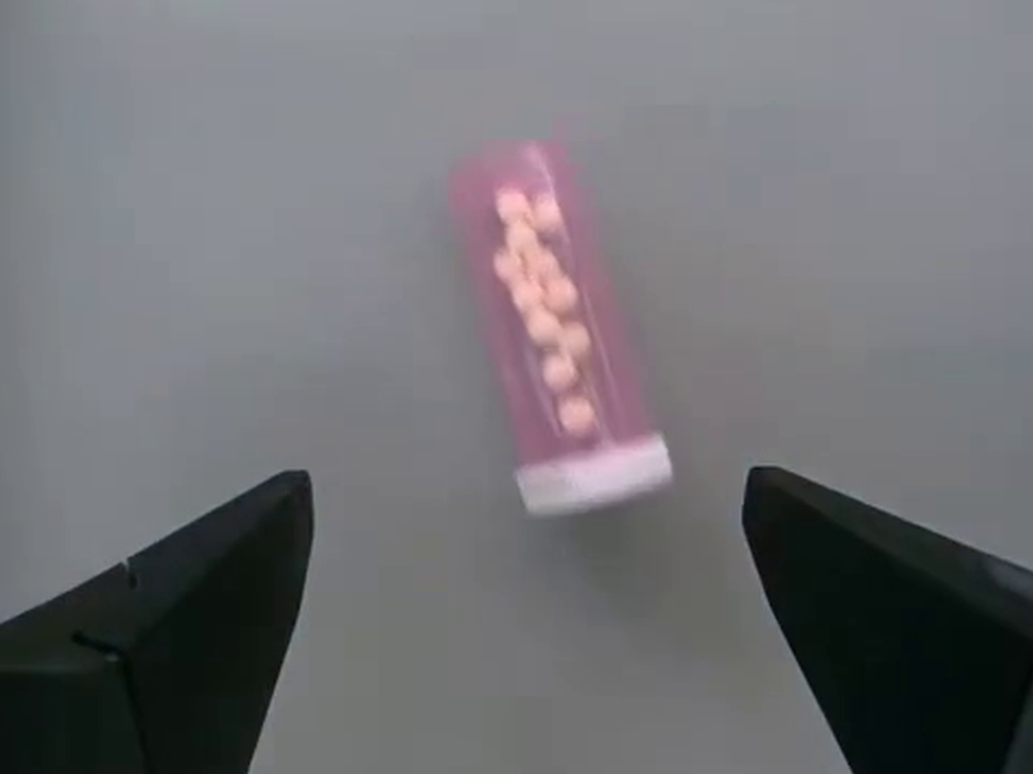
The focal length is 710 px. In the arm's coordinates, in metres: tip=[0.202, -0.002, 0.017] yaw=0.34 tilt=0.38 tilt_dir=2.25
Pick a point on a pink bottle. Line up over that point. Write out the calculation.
Pink bottle: at (601, 477)
Spot straight below the gripper: (550, 499)
Offset right in the image ~ 0.009 m
Offset up in the image ~ 0.004 m
Image right, in the arm's axes = (cos(yaw), sin(yaw)) = (cos(0.34), sin(0.34)) = (0.943, 0.333)
Image up, in the arm's axes = (-sin(yaw), cos(yaw)) = (-0.333, 0.943)
Move = offset right * image right + offset up * image up = 0.009 * (0.943, 0.333) + 0.004 * (-0.333, 0.943) = (0.007, 0.007) m
Target = tip + move = (0.202, -0.002) + (0.007, 0.007) = (0.209, 0.005) m
Length of the move = sqrt(0.007**2 + 0.007**2) = 0.010 m
Lined up to begin with (within 0.02 m)? 0.010 < 0.02, so yes
